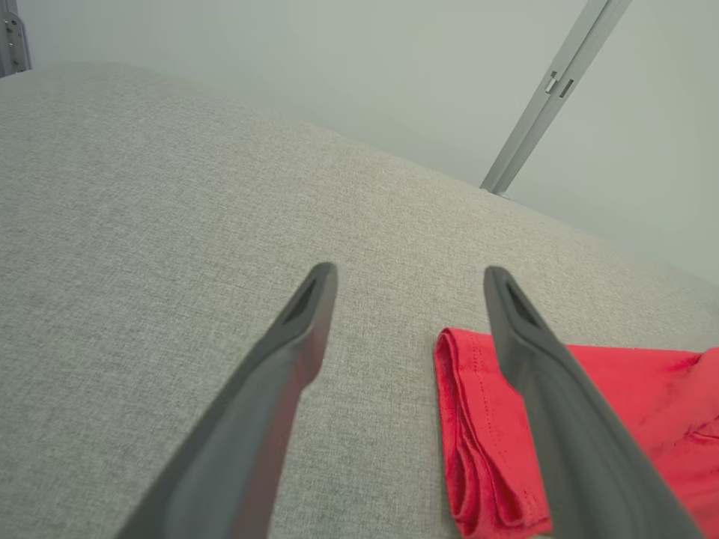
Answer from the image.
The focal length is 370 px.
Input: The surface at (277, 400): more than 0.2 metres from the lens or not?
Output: no
